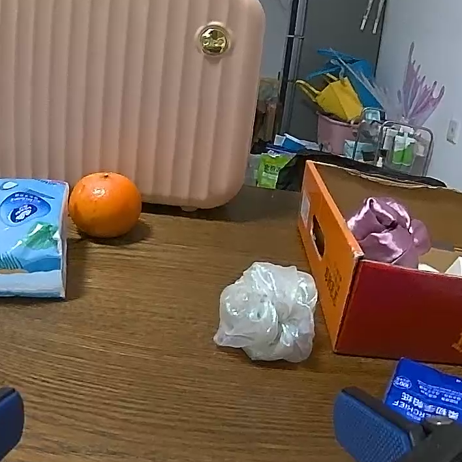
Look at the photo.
### If the robot picked up the orange located at <104, 205> and carried it over to the plastic bag located at <264, 310>, would it move up or down in the image?
down

### Up or down: where is the pink suitcase located at <126, 66> in the image relative to the orange located at <104, 205>?
up

### The orange located at <104, 205> stays where it is. Does the plastic bag located at <264, 310> need to be moved left or right to reach it?
left

### Would the robot find the plastic bag located at <264, 310> narrow enough for its fingers, which open to 3.1 cm?
No.

### From the camera's view, to reach the pink suitcase located at <126, 66>, which way must the plastic bag located at <264, 310> travel horizontally?
left

### Is the plastic bag located at <264, 310> closer to the camera or farther from it than the pink suitcase located at <126, 66>?
closer

